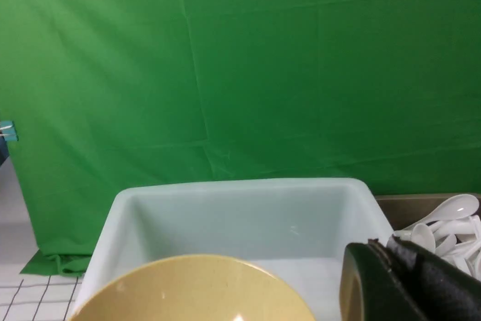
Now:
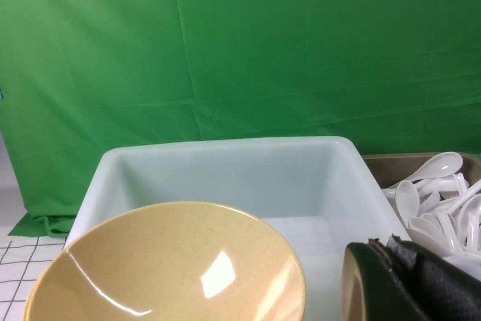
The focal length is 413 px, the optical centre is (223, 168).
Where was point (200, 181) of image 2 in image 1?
[213, 222]
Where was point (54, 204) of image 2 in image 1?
[66, 242]
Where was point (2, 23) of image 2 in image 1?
[21, 68]
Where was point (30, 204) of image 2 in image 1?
[43, 242]
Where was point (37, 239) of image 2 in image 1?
[48, 278]
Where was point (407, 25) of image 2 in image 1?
[419, 70]
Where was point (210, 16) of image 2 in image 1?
[224, 62]
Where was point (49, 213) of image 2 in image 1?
[61, 252]
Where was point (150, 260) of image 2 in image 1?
[164, 316]
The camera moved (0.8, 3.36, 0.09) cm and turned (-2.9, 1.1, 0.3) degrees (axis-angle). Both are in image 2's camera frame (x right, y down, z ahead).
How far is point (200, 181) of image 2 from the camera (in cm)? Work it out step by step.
Same point in image 1: (213, 222)
Lens distortion: small
With the camera's turn undone = (213, 222) rotated by (2.9, -1.1, -0.3) degrees = (205, 201)
Shift in y = 201 − 181 = 20 px
Pixels from centre = 201 − 168 = 33 px
Depth = (focal length × move down − pixels from centre × move ahead) ÷ shift = (413 × 3.36 − 33 × 0.09) ÷ 20 = (1387.68 − 2.97) ÷ 20 = 1384.71 ÷ 20 = 69.2 cm
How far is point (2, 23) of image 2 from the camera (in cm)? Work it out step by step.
Same point in image 1: (21, 68)
Lens distortion: small
With the camera's turn undone = (21, 68) rotated by (2.9, -1.1, -0.3) degrees = (8, 46)
Shift in y = 46 − 23 = 23 px
Pixels from centre = 46 − 168 = -122 px
Depth = (focal length × move down − pixels from centre × move ahead) ÷ shift = (413 × 3.36 − (-122) × 0.09) ÷ 23 = (1387.68 − (-10.98)) ÷ 23 = 1398.66 ÷ 23 = 60.8 cm
